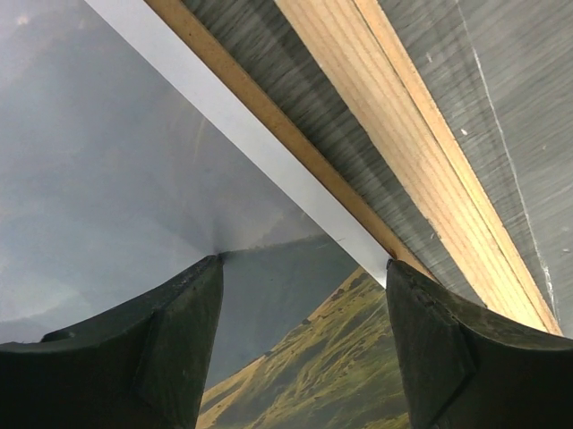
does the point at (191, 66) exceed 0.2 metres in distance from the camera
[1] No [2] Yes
[1] No
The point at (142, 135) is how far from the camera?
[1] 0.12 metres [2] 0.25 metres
[1] 0.12 metres
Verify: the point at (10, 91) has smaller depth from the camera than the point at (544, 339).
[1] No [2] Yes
[1] No
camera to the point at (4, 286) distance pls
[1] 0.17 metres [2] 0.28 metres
[1] 0.17 metres
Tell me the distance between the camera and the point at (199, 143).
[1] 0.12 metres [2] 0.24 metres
[1] 0.12 metres
